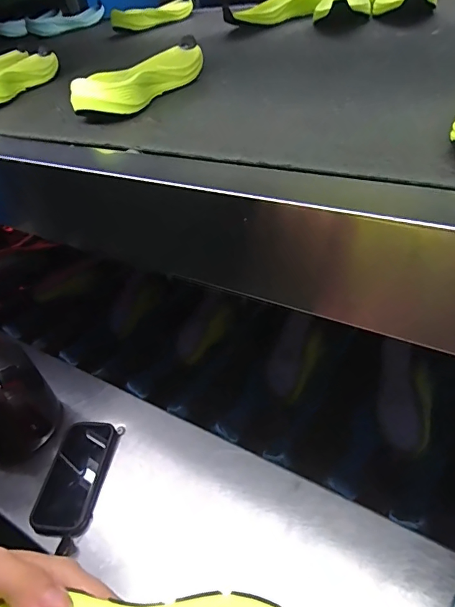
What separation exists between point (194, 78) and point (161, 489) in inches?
21.29

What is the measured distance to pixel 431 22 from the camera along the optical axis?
58.1cm

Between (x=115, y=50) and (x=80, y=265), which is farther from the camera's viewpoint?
(x=80, y=265)

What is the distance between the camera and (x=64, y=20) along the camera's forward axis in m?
1.07

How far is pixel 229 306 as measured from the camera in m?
0.83

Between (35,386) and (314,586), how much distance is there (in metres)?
0.51

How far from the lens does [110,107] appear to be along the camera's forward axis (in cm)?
44.0

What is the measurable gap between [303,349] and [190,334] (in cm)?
22.1

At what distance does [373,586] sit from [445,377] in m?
0.36

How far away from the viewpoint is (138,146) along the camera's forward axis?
1.269 feet

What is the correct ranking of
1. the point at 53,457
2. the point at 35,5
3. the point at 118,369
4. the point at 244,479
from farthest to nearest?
1. the point at 35,5
2. the point at 118,369
3. the point at 53,457
4. the point at 244,479

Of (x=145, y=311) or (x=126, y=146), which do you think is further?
(x=145, y=311)

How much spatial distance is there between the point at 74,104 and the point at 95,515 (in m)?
0.51

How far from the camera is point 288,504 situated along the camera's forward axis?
53.7cm

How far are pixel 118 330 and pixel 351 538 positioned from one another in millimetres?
587

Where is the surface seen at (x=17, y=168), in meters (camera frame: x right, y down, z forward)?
(-0.254, -0.163, 0.505)

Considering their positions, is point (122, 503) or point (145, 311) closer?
point (122, 503)

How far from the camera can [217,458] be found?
0.60 m

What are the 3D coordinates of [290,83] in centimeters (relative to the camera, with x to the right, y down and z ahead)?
(7.0, -24.5, 46.6)

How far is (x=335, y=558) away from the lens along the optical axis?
48.3 cm

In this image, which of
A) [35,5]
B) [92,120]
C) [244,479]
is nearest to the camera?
[92,120]

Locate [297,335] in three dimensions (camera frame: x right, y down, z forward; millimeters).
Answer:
(129, 59, 773)

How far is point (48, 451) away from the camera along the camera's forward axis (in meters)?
0.64
